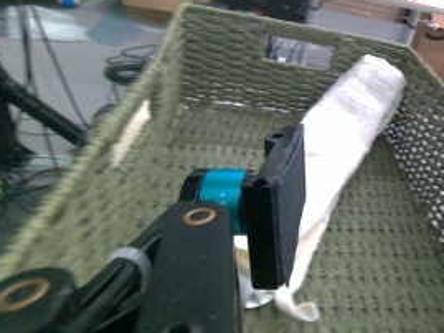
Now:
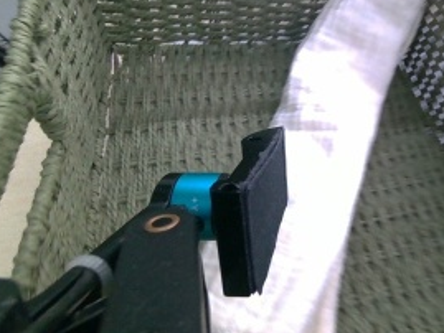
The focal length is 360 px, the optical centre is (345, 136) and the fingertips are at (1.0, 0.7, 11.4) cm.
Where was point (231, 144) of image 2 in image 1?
[251, 164]
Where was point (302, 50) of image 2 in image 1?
[312, 110]
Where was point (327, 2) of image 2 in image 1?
[334, 83]
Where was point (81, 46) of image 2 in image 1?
[170, 87]
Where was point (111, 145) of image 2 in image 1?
[168, 153]
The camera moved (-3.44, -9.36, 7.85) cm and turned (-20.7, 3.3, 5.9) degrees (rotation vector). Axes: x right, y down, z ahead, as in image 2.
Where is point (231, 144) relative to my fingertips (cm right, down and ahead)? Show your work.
Same point in image 1: (251, 164)
Lens distortion: small
Corrected for the turn = (251, 164) rotated by (20.7, -3.3, -5.9) degrees = (221, 42)
Parallax in y = 42 - 144 = -102 px
Pixels from centre = 42 - 136 = -94 px
Depth = (focal length * move down - pixels from centre * move ahead) / parallax = (360 * (-9.36) - (-94) * 7.85) / (-102) = (-3369.6 - (-737.9)) / (-102) = -2631.7 / (-102) = 25.8 cm
Right of the camera = (x - centre x) * depth / focal length = (231 - 345) * 25.8 / 360 = -8.2 cm
Down from the camera = (y - centre y) * depth / focal length = (144 - 136) * 25.8 / 360 = 0.6 cm
Offset = (right, down, depth) - fingertips = (-8.2, 0.6, 25.8) - (1.0, 0.7, 11.4) = (-9.2, -0.1, 14.4) cm
Would the fingertips close on that exact spot? no
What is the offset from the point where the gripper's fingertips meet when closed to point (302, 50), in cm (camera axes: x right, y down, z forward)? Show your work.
Same point in image 1: (312, 110)
Lens distortion: small
Corrected for the turn = (312, 110) rotated by (20.7, -3.3, -5.9) degrees = (276, -26)
Parallax in y = -26 - 50 = -76 px
Pixels from centre = -26 - 136 = -162 px
Depth = (focal length * move down - pixels from centre * move ahead) / parallax = (360 * (-9.36) - (-162) * 7.85) / (-76) = (-3369.6 - (-1271.7)) / (-76) = -2097.9 / (-76) = 27.6 cm
Right of the camera = (x - centre x) * depth / focal length = (302 - 345) * 27.6 / 360 = -3.3 cm
Down from the camera = (y - centre y) * depth / focal length = (50 - 136) * 27.6 / 360 = -6.6 cm
Offset = (right, down, depth) - fingertips = (-3.3, -6.6, 27.6) - (1.0, 0.7, 11.4) = (-4.3, -7.3, 16.2) cm
Would the fingertips close on that exact spot? no
